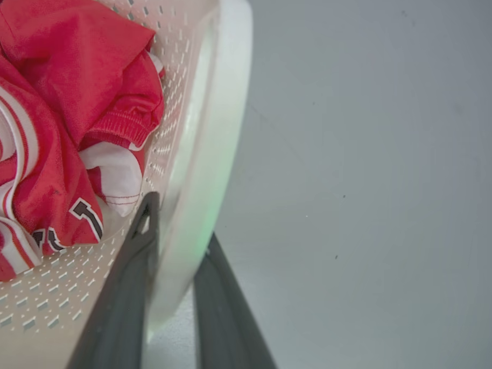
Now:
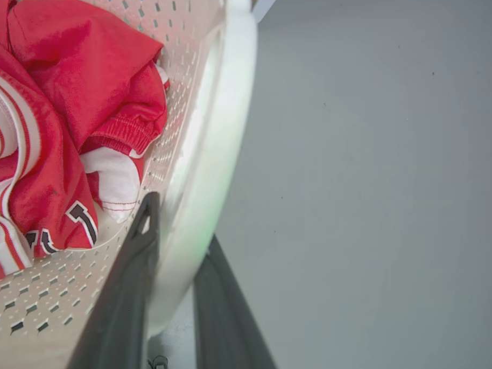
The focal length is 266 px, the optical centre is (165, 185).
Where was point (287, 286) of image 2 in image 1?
[373, 341]
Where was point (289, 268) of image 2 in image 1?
[375, 312]
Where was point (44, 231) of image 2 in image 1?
moved
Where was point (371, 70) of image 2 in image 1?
out of view
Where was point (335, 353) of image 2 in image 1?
out of view
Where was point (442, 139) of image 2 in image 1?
out of view
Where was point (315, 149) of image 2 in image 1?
[408, 103]
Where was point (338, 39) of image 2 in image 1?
out of view
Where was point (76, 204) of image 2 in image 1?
moved
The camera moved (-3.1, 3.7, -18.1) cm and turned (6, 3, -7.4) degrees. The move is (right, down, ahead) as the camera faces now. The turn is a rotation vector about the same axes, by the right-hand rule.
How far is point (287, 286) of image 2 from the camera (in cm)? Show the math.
Match in image 1: (373, 341)
Lens distortion: too large to triangulate
Depth by eye ≈ 41.5 cm
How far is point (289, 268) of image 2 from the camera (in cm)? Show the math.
Match in image 1: (375, 312)
Lens distortion: too large to triangulate
Depth by eye ≈ 42.0 cm
